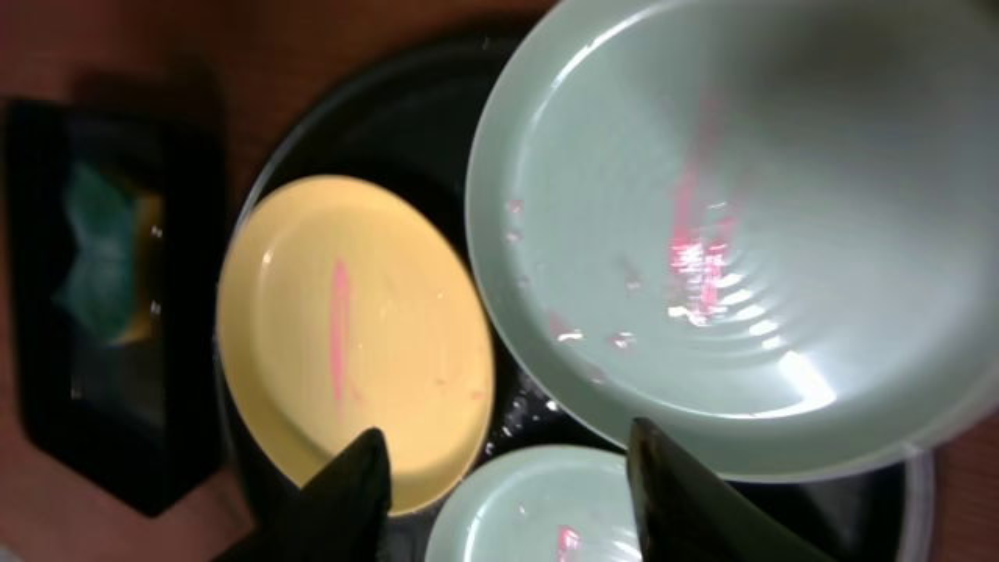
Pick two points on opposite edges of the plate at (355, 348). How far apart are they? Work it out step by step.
Real size: about 19.1 cm
Edge pixels: (289, 184), (419, 508)
Apparent size = sqrt((419 - 289)^2 + (508 - 184)^2) = 349 px
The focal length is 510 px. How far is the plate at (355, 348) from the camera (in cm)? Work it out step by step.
Depth = focal length * real size / apparent size = 510 * 19.1 / 349 = 27.9 cm
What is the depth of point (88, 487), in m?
0.463
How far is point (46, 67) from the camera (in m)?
0.415
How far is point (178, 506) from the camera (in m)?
0.402
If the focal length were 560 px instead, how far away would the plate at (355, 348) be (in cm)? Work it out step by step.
Depth = focal length * real size / apparent size = 560 * 19.1 / 349 = 30.6 cm
